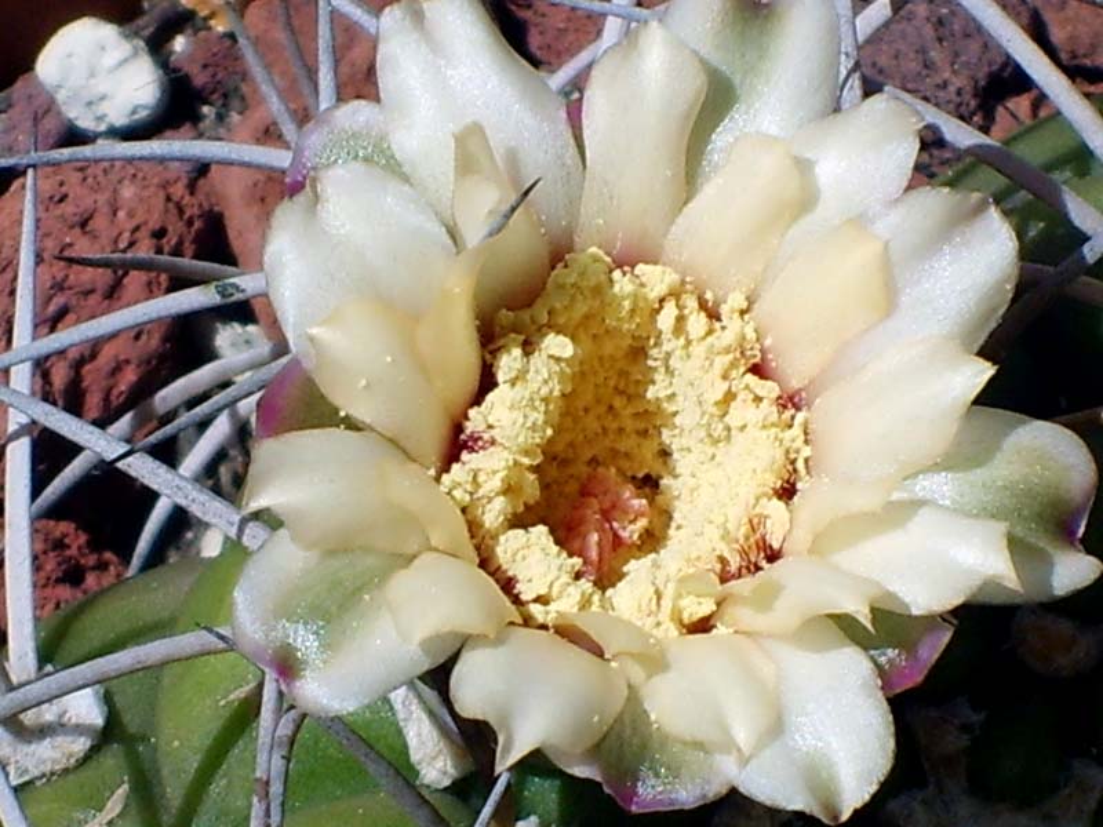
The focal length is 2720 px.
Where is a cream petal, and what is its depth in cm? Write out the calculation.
Pixel: (636, 142)
Edge pixels: (616, 261), (658, 24)
Apparent size = √((658 - 616)² + (261 - 24)²) = 241 px
Actual size ≈ 1.2 cm
Depth = focal length · actual size / apparent size = 2720 · 1.2 / 241 = 13.5 cm
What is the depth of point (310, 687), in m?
0.127
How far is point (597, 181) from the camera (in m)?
0.140
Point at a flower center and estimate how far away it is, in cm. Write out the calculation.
Pixel: (626, 451)
Edge pixels: (623, 616), (629, 269)
Apparent size = √((629 - 623)² + (616 - 269)²) = 347 px
Actual size ≈ 1.8 cm
Depth = focal length · actual size / apparent size = 2720 · 1.8 / 347 = 14.1 cm
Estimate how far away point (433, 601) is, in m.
0.127
